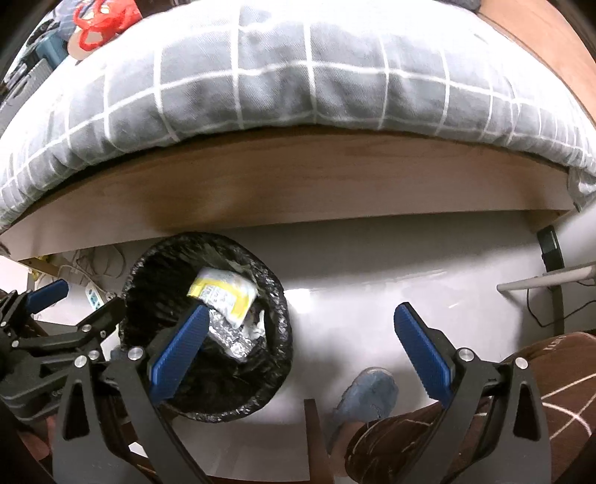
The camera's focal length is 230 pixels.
distance the surface at [360, 284] and the surface at [307, 195] -> Approximately 35.1 cm
What is the direct line distance between the surface at [233, 203] and the surface at [290, 388]? -> Approximately 45.0 cm
Is the distance from the camera to the surface at [360, 284] greater than the distance to the surface at [233, 203]? Yes or no? -> Yes
need distance the surface at [246, 162] to the surface at [322, 415] -> Approximately 56.4 cm
Tell me the distance from the viewpoint to the surface at [307, 195]. -> Approximately 25.9 cm
